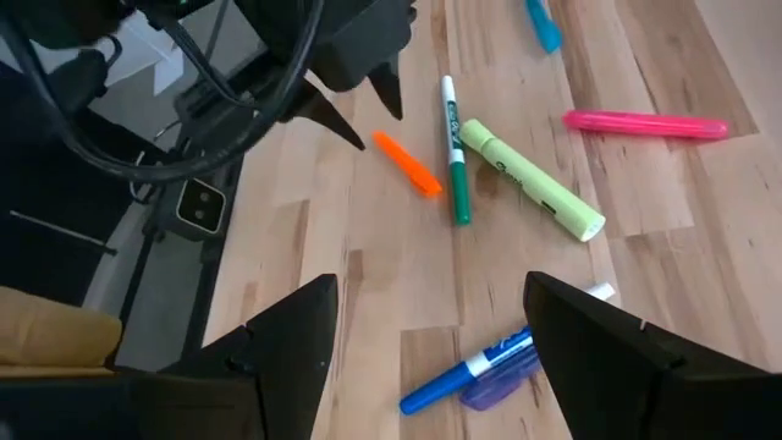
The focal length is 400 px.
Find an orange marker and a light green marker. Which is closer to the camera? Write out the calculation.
Orange marker: pixel (424, 181), depth ≈ 29.7 cm
Light green marker: pixel (582, 220), depth ≈ 22.7 cm
Depths: 22.7 < 29.7
Closer: light green marker
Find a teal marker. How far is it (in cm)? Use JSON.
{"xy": [460, 190], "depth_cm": 27.8}
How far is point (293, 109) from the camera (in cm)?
23.1
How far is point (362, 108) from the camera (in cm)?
37.3
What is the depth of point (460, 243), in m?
0.271
